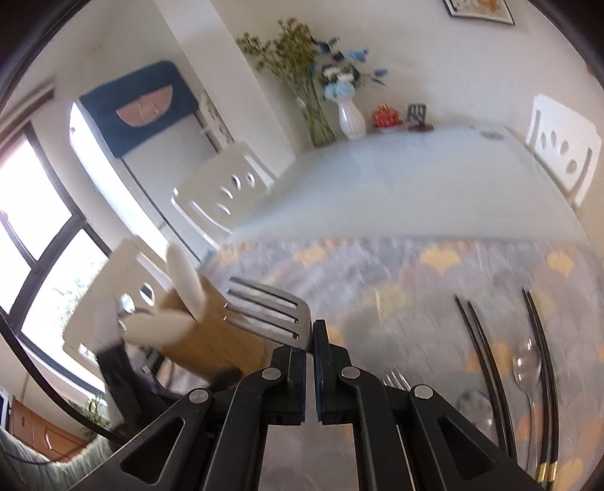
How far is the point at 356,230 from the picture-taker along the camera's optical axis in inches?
14.66

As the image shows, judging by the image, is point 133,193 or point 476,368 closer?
point 476,368

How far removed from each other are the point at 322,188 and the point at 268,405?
1.729 ft

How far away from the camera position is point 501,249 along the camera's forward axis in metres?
0.222

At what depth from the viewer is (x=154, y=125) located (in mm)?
763

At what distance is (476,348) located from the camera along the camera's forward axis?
174 mm

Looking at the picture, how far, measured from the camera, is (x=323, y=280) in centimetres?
32.1

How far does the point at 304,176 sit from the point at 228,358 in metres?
0.564

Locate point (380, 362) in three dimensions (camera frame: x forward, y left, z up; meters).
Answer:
(0.213, -0.078, -0.096)

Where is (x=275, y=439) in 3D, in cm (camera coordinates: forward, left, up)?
(19.3, 3.0, -17.9)

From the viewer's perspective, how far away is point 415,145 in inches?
21.18

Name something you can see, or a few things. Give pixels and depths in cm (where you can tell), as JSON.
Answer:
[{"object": "tablecloth", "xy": [378, 272], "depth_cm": 29.1}, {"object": "steel fork", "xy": [268, 318]}]

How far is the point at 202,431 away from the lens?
0.052 metres

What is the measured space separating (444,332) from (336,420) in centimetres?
19.2

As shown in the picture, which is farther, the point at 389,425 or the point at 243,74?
the point at 243,74

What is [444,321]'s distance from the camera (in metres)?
0.211

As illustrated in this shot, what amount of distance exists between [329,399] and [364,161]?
2.025 ft
